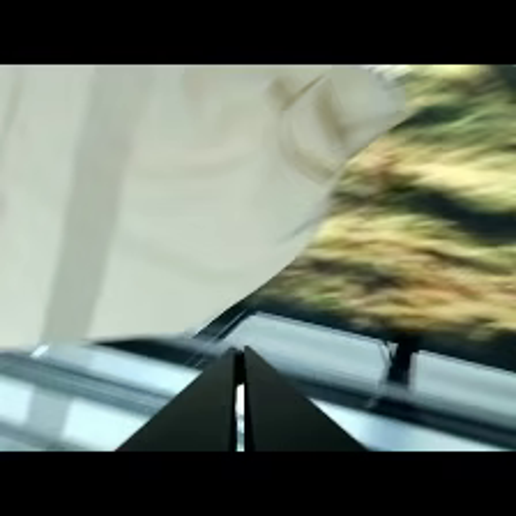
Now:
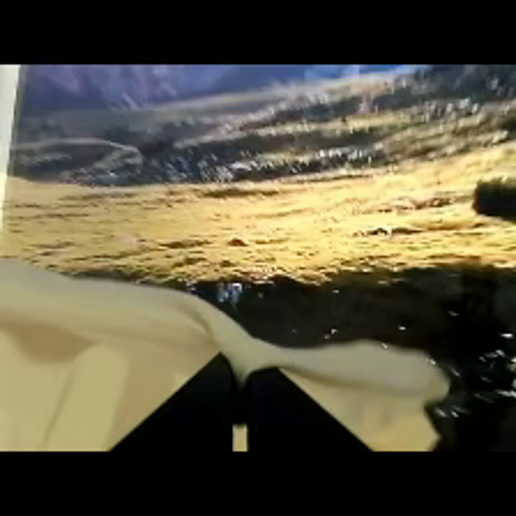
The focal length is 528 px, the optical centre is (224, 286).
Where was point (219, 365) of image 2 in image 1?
on the gripper
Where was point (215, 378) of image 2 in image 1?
on the gripper
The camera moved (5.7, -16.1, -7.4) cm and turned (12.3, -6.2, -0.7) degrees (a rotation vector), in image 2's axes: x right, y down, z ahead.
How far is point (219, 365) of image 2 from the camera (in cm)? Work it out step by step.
Match in image 1: it moves with the camera, so can't triangulate
Depth by eye ≈ 14.8 cm
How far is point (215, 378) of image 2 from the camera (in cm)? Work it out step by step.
Match in image 1: it moves with the camera, so can't triangulate
Depth by eye ≈ 13.5 cm
